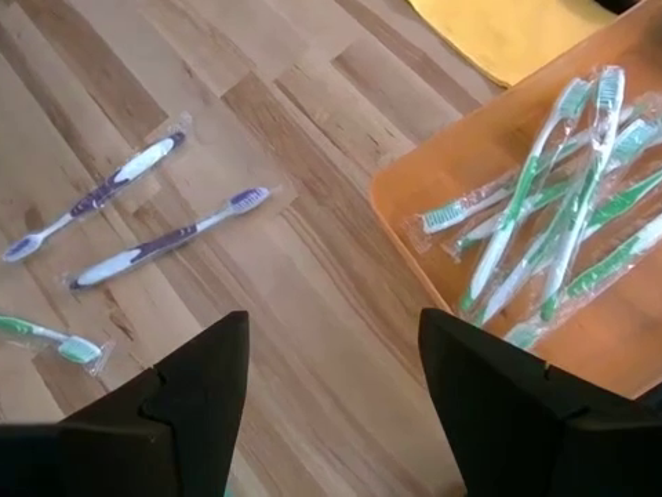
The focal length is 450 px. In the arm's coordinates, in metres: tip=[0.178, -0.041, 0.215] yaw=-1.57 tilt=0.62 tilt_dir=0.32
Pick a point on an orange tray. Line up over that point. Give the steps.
Orange tray: pixel (657, 319)
Going straight down, the gripper lands at: (382, 343)
Offset right in the image: about 0.183 m
Offset up in the image: about 0.015 m
Image right, in the arm's axes = (cos(yaw), sin(yaw)) = (cos(-1.57), sin(-1.57)) = (0.001, -1.000)
Image up, in the arm's axes = (-sin(yaw), cos(yaw)) = (1.000, 0.001)
Move = offset right * image right + offset up * image up = 0.183 * (0.001, -1.000) + 0.015 * (1.000, 0.001) = (0.015, -0.183) m
New position = tip + move = (0.178, -0.041) + (0.015, -0.183) = (0.193, -0.224) m
Length of the move = sqrt(0.015^2 + (-0.183)^2) = 0.184 m
Already lined up (within 0.02 m)? 0.184 >= 0.02, so no
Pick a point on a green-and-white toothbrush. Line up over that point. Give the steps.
Green-and-white toothbrush: pixel (77, 349)
Going straight down, the gripper lands at: (382, 343)
Offset right in the image: about -0.243 m
Offset up in the image: about -0.005 m
Image right, in the arm's axes = (cos(yaw), sin(yaw)) = (cos(-1.57), sin(-1.57)) = (0.001, -1.000)
Image up, in the arm's axes = (-sin(yaw), cos(yaw)) = (1.000, 0.001)
Move = offset right * image right + offset up * image up = -0.243 * (0.001, -1.000) + (-0.005) * (1.000, 0.001) = (-0.005, 0.243) m
New position = tip + move = (0.178, -0.041) + (-0.005, 0.243) = (0.173, 0.202) m
Length of the move = sqrt((-0.005)^2 + 0.243^2) = 0.243 m
Already lined up (within 0.02 m)? 0.243 >= 0.02, so no
